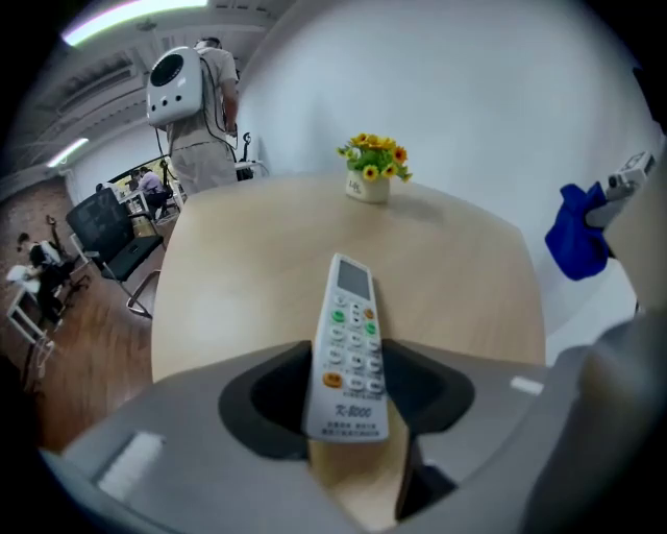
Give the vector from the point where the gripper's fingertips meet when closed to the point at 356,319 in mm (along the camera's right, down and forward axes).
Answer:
(7, -12, 5)

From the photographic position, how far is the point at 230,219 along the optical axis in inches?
10.31

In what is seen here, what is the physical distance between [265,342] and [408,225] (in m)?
0.301

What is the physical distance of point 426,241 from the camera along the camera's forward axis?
25.0 centimetres

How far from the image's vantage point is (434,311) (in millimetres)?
140

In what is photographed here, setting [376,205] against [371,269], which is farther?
[376,205]

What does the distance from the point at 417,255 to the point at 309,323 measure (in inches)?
7.02

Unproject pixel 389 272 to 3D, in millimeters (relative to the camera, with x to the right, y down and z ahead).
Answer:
(62, 9, 182)

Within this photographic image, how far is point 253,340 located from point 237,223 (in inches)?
8.88

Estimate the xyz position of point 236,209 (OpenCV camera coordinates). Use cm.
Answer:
(-22.3, -12.3, 30.0)

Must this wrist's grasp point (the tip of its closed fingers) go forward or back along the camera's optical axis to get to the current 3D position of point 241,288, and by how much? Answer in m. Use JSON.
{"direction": "forward", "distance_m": 0.033}

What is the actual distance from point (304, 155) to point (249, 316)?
1675mm

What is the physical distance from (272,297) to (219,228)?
0.640 ft

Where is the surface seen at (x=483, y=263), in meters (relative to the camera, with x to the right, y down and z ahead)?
(0.247, -0.003, 0.211)

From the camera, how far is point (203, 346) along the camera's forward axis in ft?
0.311

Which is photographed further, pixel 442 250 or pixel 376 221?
pixel 376 221

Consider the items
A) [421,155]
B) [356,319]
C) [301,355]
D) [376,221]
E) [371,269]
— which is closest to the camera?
[301,355]

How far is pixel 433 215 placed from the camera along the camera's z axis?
1.174ft

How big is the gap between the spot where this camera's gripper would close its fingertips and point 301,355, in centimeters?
3.6

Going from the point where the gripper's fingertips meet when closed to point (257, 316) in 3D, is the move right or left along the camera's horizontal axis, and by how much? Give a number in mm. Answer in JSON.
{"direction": "left", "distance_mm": 76}

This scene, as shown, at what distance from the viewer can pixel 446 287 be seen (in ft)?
0.547

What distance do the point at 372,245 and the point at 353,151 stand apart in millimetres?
295

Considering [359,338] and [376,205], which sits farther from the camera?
[376,205]

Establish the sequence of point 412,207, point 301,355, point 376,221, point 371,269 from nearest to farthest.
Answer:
point 301,355
point 371,269
point 376,221
point 412,207

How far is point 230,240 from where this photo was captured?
20.7 cm

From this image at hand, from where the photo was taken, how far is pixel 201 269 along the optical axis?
0.509 feet

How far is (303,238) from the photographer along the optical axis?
0.741 ft
